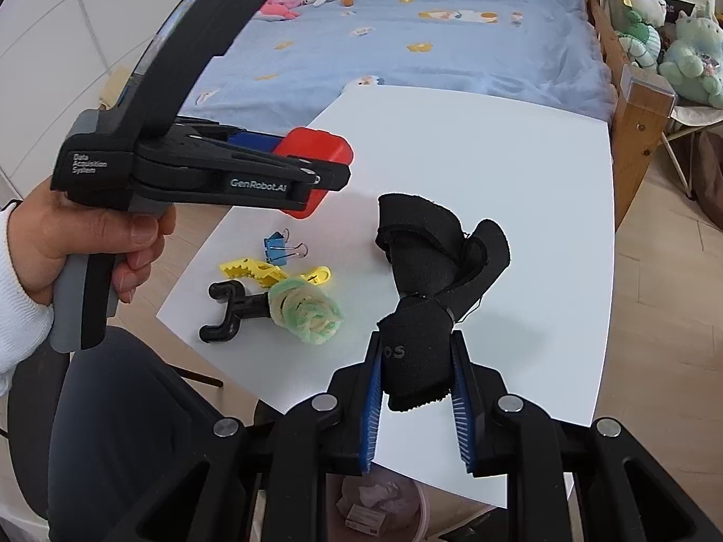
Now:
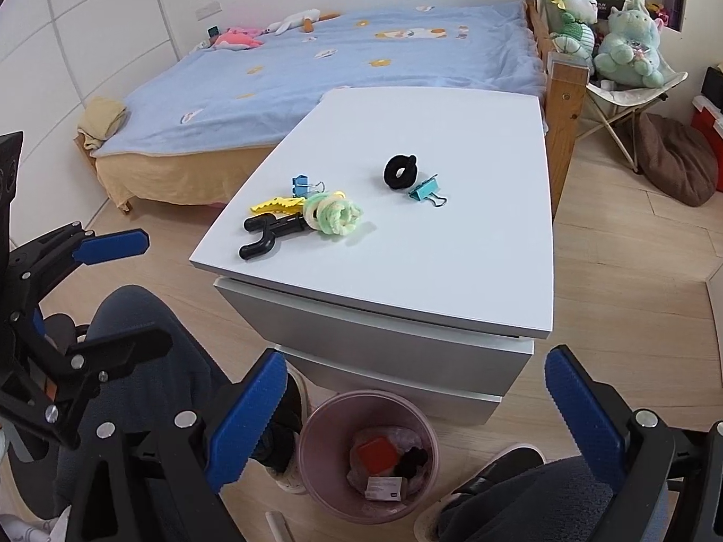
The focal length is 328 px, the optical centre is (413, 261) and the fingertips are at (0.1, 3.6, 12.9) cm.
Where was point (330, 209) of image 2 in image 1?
[298, 311]
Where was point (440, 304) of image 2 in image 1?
[425, 467]
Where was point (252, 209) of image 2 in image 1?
[220, 269]
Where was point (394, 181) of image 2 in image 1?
[396, 263]
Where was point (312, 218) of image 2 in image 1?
[277, 312]
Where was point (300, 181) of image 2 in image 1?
[274, 243]
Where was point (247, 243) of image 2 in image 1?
[209, 320]
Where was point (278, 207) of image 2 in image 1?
[248, 273]
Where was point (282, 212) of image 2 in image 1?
[253, 282]
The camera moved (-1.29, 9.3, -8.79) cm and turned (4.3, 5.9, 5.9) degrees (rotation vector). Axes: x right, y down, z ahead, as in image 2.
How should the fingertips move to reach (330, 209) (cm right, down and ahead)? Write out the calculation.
In image 1: (298, 311)
Lens distortion: small
Without the rotation = (298, 311) rotated by (-4.3, -5.9, -5.9) degrees = (264, 353)
Disparity in y = 353 - 209 = 144 px
Pixels from centre = 353 - 261 = 92 px
Depth = (focal length × move down - pixels from centre × move ahead) / disparity = (328 × 9.3 - 92 × (-8.79)) / 144 = (3050.4 - (-808.68)) / 144 = 3859.08 / 144 = 26.8 cm
Right of the camera ≈ -7.0 cm
Down from the camera ≈ -4.4 cm
Offset = (right, down, depth) - fingertips = (-7.0, -4.4, 26.8) - (0.1, 3.6, 12.9) = (-7.1, -8.0, 13.9) cm
Is that point where the fingertips would close? no
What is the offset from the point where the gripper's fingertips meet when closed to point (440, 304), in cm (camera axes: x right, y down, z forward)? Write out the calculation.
In image 1: (425, 467)
Lens distortion: too large to triangulate
Depth ≈ 23.2 cm
Right of the camera = (x - centre x) × depth / focal length = (440 - 413) × 23.2 / 328 = 1.9 cm
Down from the camera = (y - centre y) × depth / focal length = (304 - 261) × 23.2 / 328 = 3.0 cm
Offset = (right, down, depth) - fingertips = (1.9, 3.0, 23.2) - (0.1, 3.6, 12.9) = (1.8, -0.6, 10.3) cm
Is that point where the fingertips would close? no
